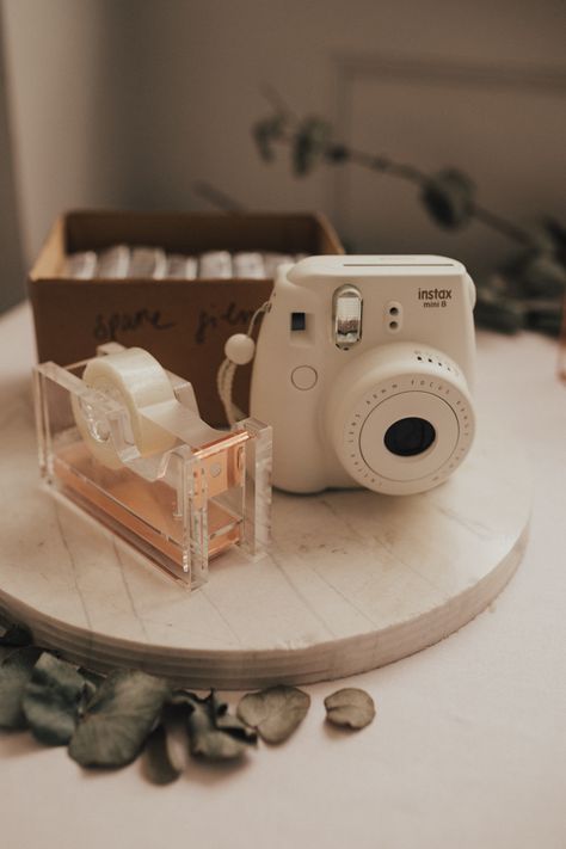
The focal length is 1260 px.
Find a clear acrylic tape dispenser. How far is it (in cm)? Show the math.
Location: (152, 460)
Edge pixels: (35, 369), (264, 543)
Size in pixels = sqrt((264 - 35)^2 + (543 - 369)^2) = 288 px
Physical size: about 13.6 cm
Depth = focal length * physical size / size in pixels = 1260 * 13.6 / 288 = 59.5 cm
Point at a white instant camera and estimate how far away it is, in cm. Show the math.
Location: (368, 373)
Edge pixels: (342, 485), (394, 256)
Size in pixels = sqrt((394 - 342)^2 + (485 - 256)^2) = 235 px
Physical size: about 11.3 cm
Depth = focal length * physical size / size in pixels = 1260 * 11.3 / 235 = 60.6 cm
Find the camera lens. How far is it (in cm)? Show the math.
Location: (410, 436)
Edge pixels: (385, 442), (435, 430)
Size in pixels = sqrt((435 - 385)^2 + (442 - 430)^2) = 51 px
Physical size: about 2.5 cm
Depth = focal length * physical size / size in pixels = 1260 * 2.5 / 51 = 61.8 cm
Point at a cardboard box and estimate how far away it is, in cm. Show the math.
Location: (162, 302)
Edge pixels: (34, 312), (342, 252)
Size in pixels = sqrt((342 - 34)^2 + (312 - 252)^2) = 314 px
Physical size: about 17.3 cm
Depth = focal length * physical size / size in pixels = 1260 * 17.3 / 314 = 69.4 cm
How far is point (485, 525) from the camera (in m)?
0.618
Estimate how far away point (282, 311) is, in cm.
60.4
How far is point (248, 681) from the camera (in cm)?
53.9
